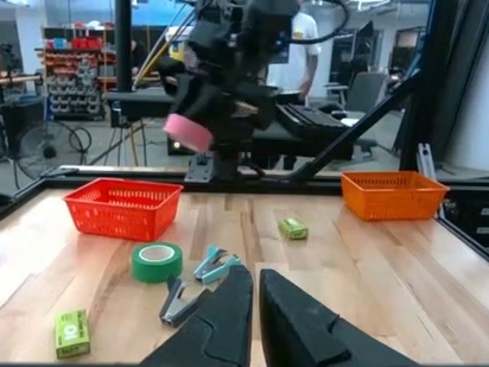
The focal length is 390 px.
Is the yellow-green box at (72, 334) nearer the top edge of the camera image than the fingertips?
no
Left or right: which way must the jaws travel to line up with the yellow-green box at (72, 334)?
left
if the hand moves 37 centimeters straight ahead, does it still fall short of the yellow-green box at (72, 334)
no
